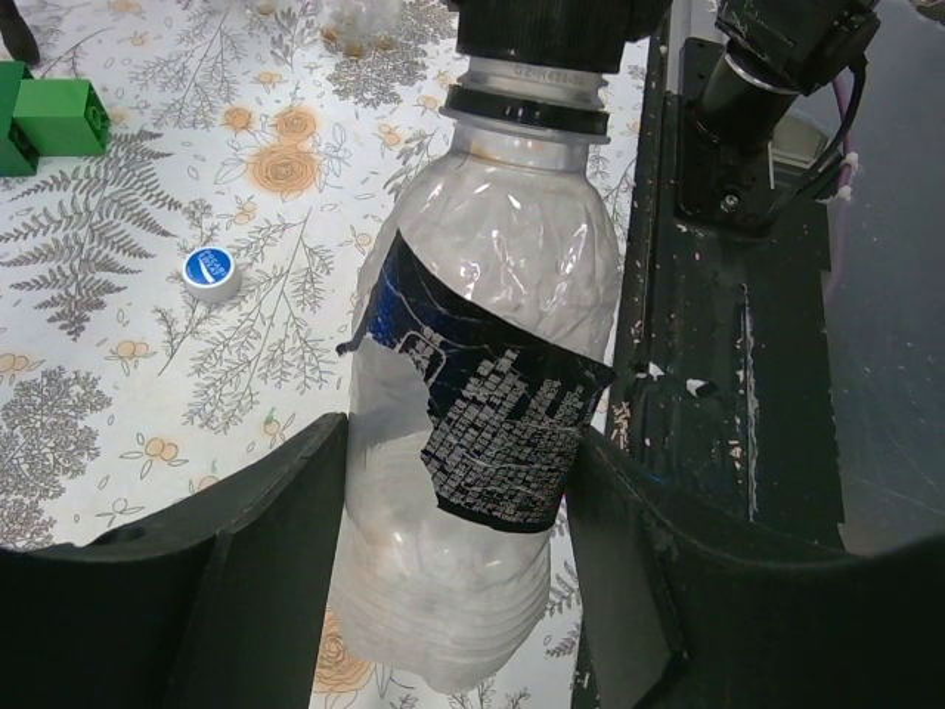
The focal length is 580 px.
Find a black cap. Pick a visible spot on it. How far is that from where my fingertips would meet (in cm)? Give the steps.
Where the fingertips would meet: pixel (455, 430), depth ≈ 14.9 cm
Black cap: pixel (579, 36), depth ≈ 9.2 cm
Forward = object depth - fingertip depth = 9.2 - 14.9 = -5.7 cm
Right of the fingertips ≈ 2.0 cm
Down from the fingertips ≈ -7.0 cm
Total distance = √(forward² + right² + down²) = √((-5.7)² + 2.0² + (-7.0)²) = 9.2 cm
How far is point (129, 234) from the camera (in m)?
0.347
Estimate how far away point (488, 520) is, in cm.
11.7
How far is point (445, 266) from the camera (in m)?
0.100
